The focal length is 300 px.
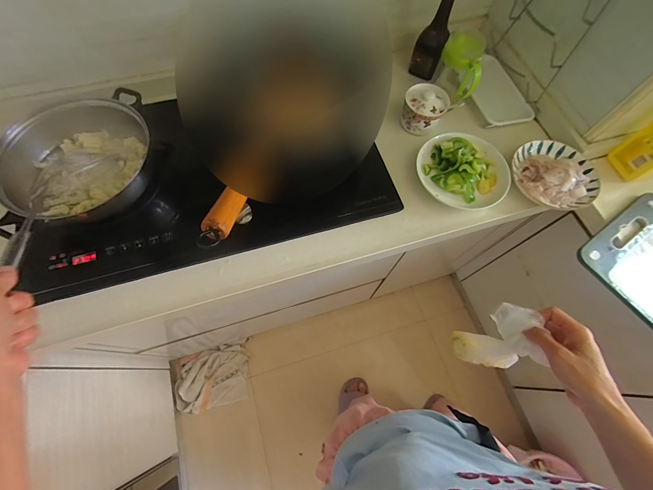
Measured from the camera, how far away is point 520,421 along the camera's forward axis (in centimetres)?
118.3

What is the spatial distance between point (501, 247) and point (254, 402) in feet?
3.59

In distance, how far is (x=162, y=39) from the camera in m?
0.69

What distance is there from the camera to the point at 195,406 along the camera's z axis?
115.9 cm

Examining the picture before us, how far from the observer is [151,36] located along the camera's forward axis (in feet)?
2.23

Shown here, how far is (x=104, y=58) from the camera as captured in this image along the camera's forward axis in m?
0.67

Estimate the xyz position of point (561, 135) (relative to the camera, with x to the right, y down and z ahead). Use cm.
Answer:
(54.8, -25.4, 69.7)

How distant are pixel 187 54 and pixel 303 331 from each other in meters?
1.03

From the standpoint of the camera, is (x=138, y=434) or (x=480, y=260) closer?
(x=138, y=434)

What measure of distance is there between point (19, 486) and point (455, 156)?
0.75 meters

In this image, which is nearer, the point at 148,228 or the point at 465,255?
the point at 148,228

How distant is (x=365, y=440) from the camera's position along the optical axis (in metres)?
0.44

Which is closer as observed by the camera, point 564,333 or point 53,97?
point 564,333

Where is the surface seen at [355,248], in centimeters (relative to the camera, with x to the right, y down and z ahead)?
(5.9, 0.7, 60.1)

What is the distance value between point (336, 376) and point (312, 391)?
0.389 feet

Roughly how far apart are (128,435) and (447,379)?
1.16m

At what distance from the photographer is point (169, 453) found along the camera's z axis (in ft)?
3.26

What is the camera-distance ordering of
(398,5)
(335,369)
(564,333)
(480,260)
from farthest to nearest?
(335,369)
(480,260)
(398,5)
(564,333)

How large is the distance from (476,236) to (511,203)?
0.47m

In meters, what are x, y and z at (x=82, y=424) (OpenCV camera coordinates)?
(-0.542, 0.399, 0.664)

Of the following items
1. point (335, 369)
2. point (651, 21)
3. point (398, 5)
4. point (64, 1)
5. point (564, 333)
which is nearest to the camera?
point (564, 333)

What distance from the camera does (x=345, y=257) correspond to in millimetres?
590

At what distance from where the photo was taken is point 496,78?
0.80m
